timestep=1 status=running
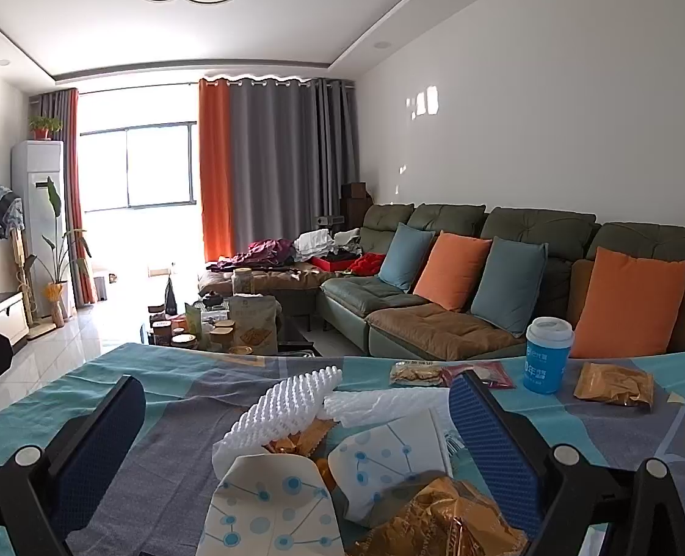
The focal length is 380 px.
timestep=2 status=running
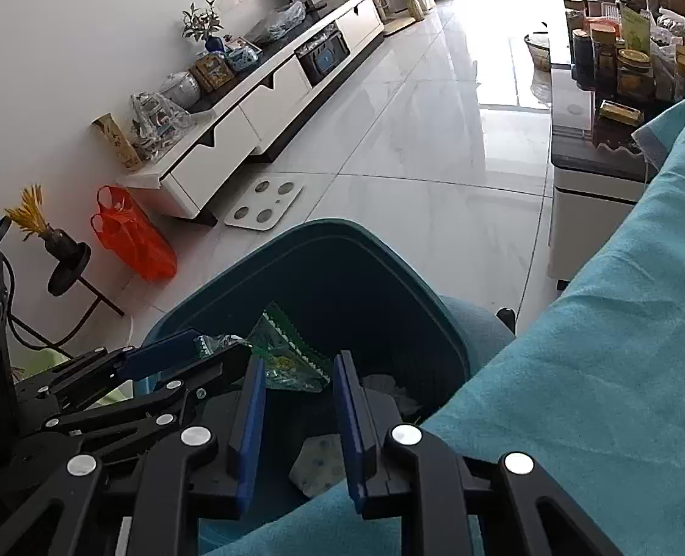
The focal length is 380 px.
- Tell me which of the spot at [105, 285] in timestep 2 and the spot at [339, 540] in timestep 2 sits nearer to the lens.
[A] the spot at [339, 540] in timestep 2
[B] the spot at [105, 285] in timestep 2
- A
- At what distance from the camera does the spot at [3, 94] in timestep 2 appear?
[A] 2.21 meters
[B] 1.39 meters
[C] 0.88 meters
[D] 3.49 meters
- C
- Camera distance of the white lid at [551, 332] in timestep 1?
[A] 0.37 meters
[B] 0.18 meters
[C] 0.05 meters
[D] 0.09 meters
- A
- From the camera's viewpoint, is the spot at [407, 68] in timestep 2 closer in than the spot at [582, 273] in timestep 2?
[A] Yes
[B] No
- B
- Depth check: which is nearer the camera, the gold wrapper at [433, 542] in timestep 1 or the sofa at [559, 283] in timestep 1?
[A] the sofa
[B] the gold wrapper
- B
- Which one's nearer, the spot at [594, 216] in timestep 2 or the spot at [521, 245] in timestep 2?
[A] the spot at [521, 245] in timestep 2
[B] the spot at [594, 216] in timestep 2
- B
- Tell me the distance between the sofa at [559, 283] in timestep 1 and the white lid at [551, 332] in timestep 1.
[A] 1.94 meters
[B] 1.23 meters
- B
